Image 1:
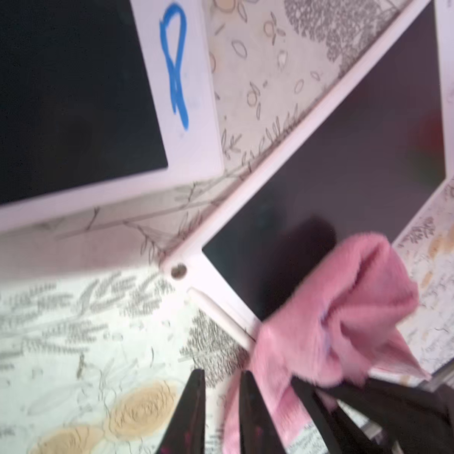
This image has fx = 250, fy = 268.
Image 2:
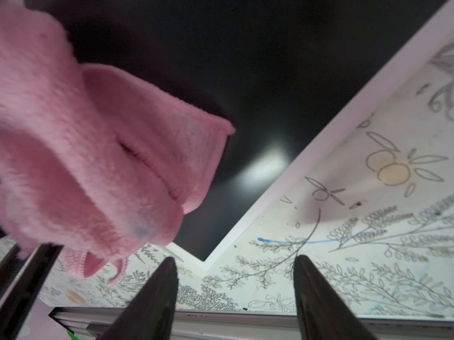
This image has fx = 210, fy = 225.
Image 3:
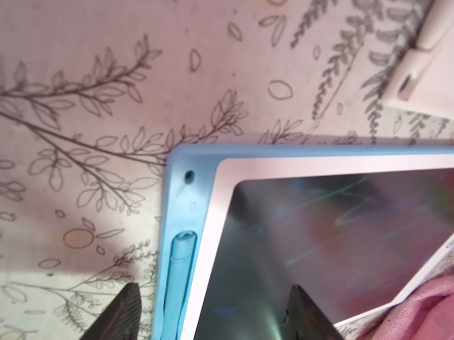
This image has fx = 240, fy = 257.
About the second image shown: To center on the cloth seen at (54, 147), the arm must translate left.
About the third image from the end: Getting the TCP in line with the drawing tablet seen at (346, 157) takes 7.6 centimetres right and 5.4 centimetres up.
